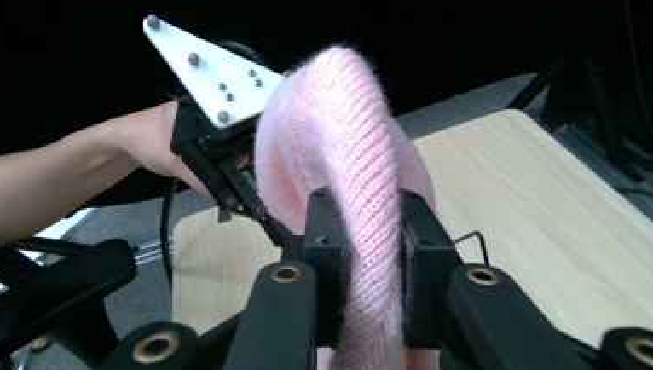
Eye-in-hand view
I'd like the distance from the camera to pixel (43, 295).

469 millimeters

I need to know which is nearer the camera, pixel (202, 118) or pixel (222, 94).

pixel (222, 94)

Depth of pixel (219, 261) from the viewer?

519 millimeters

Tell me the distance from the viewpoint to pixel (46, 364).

1252 millimeters

